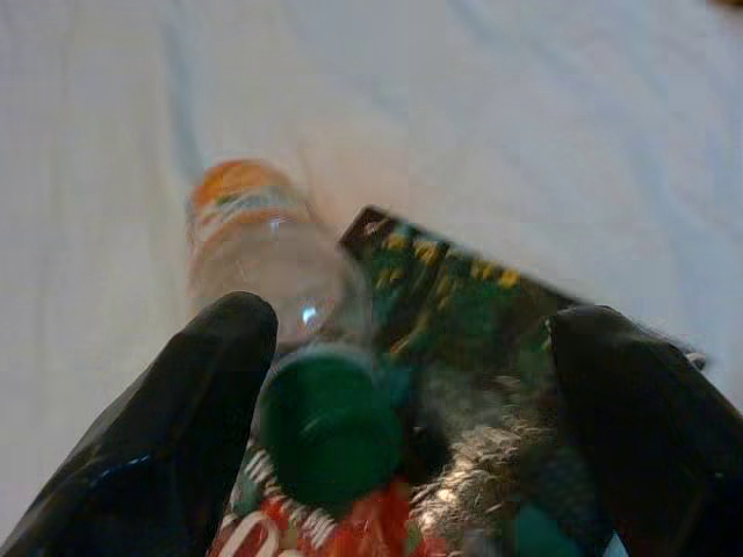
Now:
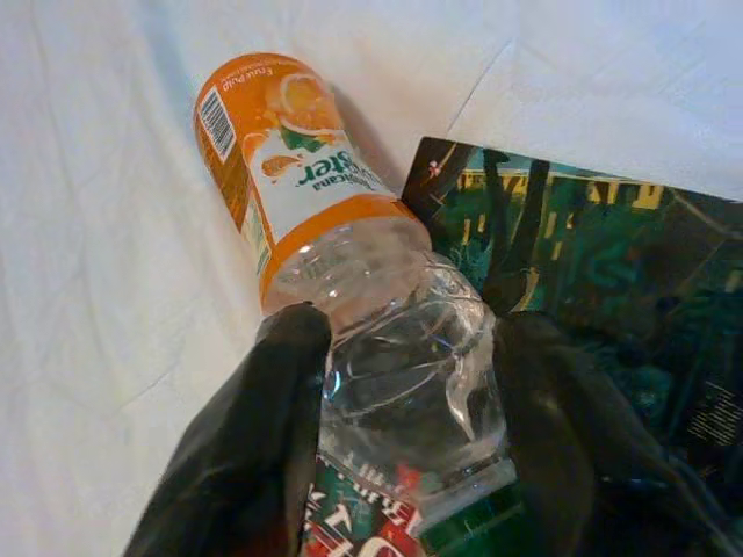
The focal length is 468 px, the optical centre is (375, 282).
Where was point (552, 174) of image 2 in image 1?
[449, 252]
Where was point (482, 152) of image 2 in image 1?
[405, 227]
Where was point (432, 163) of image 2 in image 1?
[368, 225]
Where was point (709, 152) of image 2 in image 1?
[552, 261]
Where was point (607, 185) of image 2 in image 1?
[484, 266]
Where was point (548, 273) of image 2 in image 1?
[433, 317]
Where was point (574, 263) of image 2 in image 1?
[451, 313]
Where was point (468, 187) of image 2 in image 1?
[389, 248]
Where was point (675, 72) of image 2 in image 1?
[540, 207]
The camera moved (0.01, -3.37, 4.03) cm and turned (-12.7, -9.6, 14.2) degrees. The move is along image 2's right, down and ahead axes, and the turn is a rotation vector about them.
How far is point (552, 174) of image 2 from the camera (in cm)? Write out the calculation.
Match in image 1: (449, 252)
Lens distortion: small
Corrected for the turn = (449, 252) rotated by (12.7, 9.6, -14.2) degrees = (513, 112)
Parallax in y = 112 − 174 = -62 px
Pixels from centre = 112 − 282 = -170 px
Depth = (focal length × move down − pixels from centre × move ahead) ÷ parallax = (468 × (-3.37) − (-170) × 4.03) ÷ (-62) = (-1577.16 − (-685.1)) ÷ (-62) = -892.06 ÷ (-62) = 14.4 cm
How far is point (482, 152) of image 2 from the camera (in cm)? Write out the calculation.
Match in image 1: (405, 227)
Lens distortion: small
Corrected for the turn = (405, 227) rotated by (12.7, 9.6, -14.2) degrees = (459, 99)
Parallax in y = 99 − 152 = -53 px
Pixels from centre = 99 − 282 = -183 px
Depth = (focal length × move down − pixels from centre × move ahead) ÷ parallax = (468 × (-3.37) − (-183) × 4.03) ÷ (-53) = (-1577.16 − (-737.49)) ÷ (-53) = -839.67 ÷ (-53) = 15.8 cm
